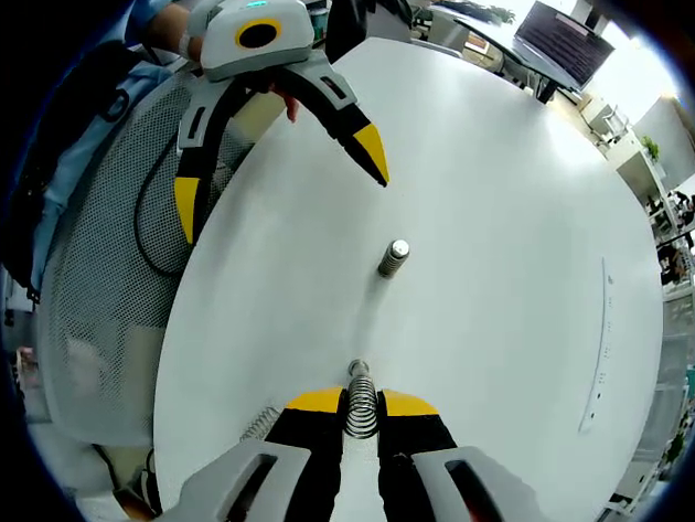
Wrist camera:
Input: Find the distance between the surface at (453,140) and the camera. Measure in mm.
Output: 262 millimetres
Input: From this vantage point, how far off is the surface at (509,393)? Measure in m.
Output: 0.170 metres
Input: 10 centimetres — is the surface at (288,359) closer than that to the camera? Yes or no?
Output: no
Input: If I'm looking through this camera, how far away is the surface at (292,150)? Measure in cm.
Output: 25.2 centimetres
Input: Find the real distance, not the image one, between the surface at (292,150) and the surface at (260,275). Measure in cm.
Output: 15.3 centimetres
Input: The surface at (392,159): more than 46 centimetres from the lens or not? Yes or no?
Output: no
